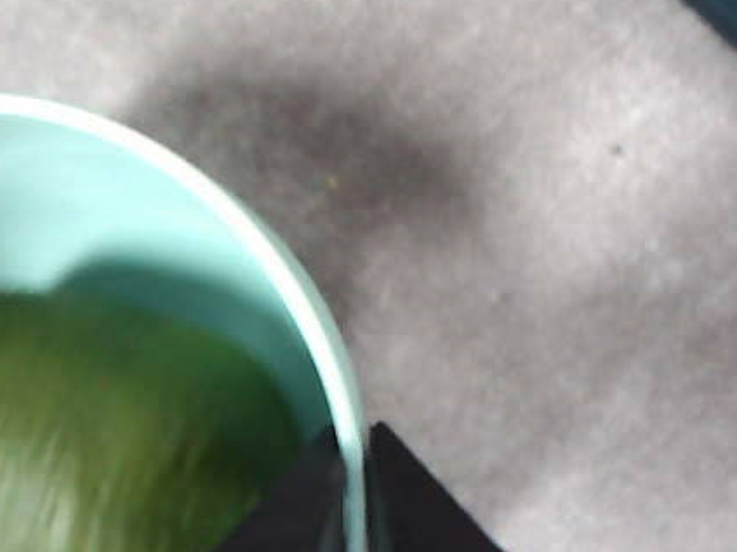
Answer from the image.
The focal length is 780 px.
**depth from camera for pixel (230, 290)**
Approximately 155 millimeters.

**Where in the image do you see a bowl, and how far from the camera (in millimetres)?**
(306, 320), 108 millimeters

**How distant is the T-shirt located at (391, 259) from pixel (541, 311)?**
I don't see the T-shirt anywhere in the frame.

